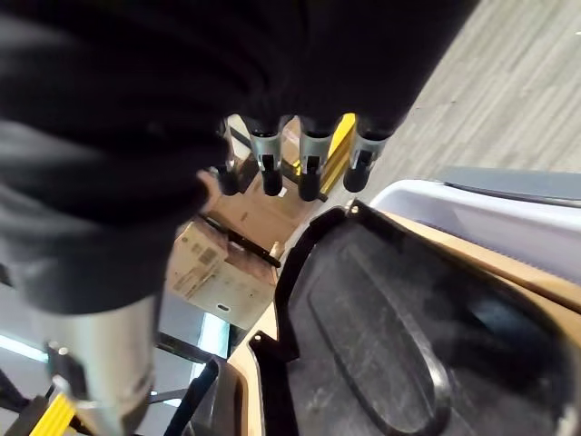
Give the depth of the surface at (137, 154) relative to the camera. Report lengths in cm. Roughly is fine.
6 cm
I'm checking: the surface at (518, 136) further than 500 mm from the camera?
Yes
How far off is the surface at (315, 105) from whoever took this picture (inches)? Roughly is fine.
4 in
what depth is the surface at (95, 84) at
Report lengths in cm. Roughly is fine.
5 cm
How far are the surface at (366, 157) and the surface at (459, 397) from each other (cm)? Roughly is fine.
18 cm
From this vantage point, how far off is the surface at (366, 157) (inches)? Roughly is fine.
6 in
